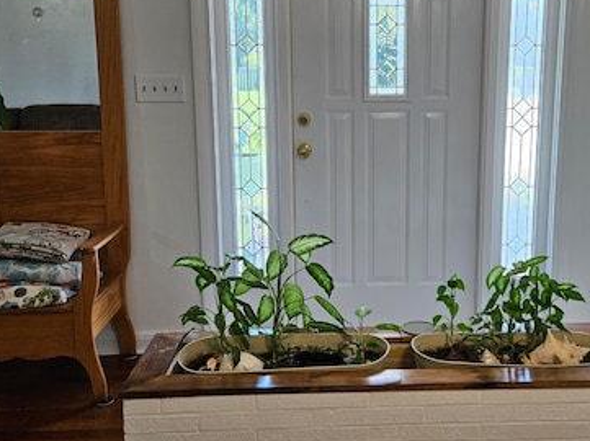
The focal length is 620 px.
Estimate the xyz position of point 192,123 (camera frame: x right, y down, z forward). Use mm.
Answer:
(-400, -390, 2537)

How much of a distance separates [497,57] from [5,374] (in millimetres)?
2310

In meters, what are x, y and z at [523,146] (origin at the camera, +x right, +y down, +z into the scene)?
(0.97, -0.32, 2.53)

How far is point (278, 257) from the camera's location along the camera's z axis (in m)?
1.47

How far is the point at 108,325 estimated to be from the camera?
2.76 meters

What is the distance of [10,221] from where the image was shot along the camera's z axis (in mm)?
2616

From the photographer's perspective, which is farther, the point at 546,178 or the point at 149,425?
the point at 546,178

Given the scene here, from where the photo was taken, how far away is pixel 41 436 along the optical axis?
7.11ft

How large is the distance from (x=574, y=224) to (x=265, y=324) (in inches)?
62.6

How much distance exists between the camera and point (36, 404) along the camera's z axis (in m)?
2.38

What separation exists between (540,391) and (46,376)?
2.00m

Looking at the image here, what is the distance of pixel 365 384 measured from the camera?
1.30 m

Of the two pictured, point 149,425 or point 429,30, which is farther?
point 429,30

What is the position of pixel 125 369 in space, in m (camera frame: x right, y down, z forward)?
(-0.66, 0.59, 2.64)

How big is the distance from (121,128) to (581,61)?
185cm

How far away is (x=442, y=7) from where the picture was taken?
7.97 ft

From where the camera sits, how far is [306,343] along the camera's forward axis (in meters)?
1.54

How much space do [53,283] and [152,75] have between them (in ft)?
2.80

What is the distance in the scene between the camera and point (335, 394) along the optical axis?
1.31 m

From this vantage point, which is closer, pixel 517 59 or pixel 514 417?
pixel 514 417

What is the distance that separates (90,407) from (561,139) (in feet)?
6.69
